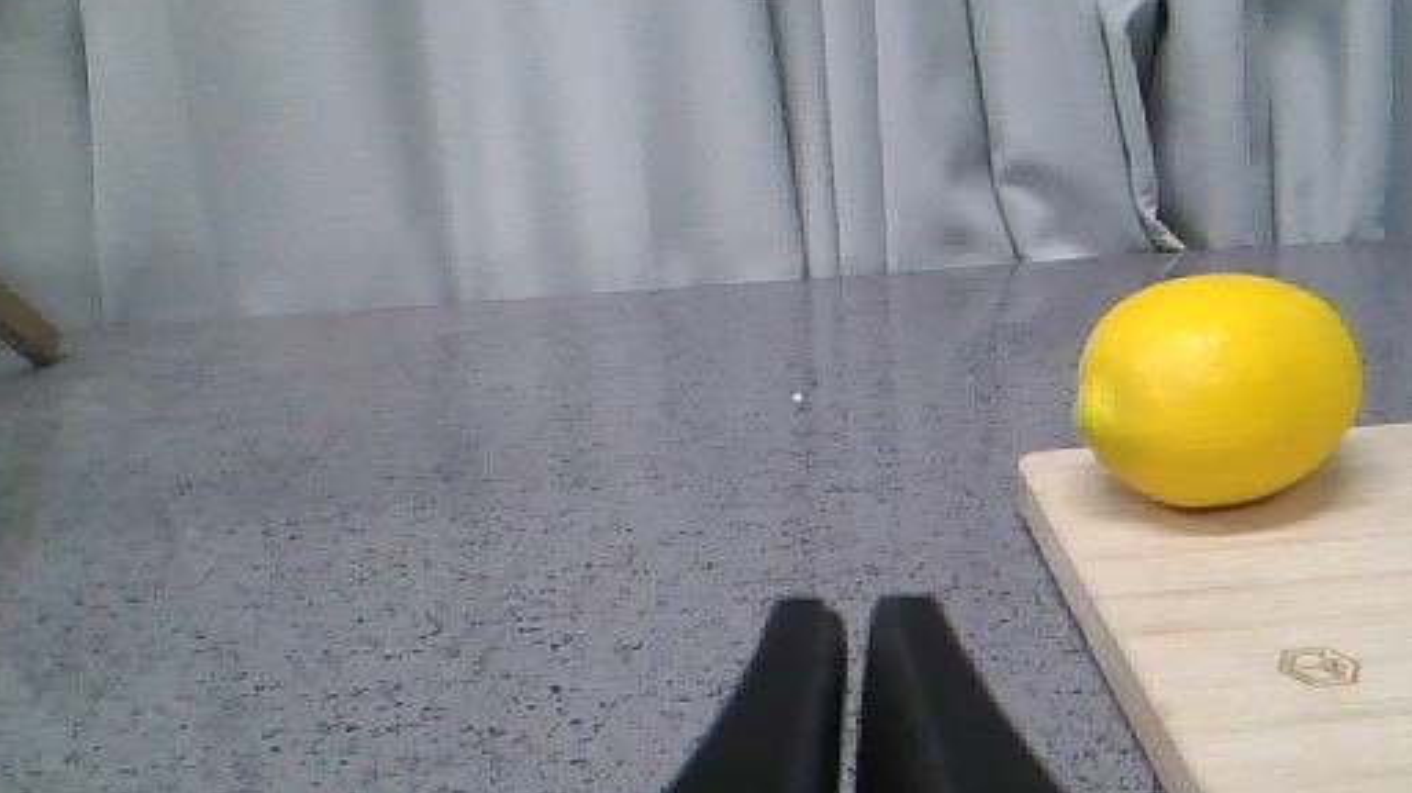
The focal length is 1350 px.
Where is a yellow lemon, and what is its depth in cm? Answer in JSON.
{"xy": [1220, 384], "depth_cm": 35.2}
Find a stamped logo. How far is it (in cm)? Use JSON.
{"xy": [1306, 664], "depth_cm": 30.3}
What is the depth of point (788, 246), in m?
0.747
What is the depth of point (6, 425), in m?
0.572
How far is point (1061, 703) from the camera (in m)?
0.325
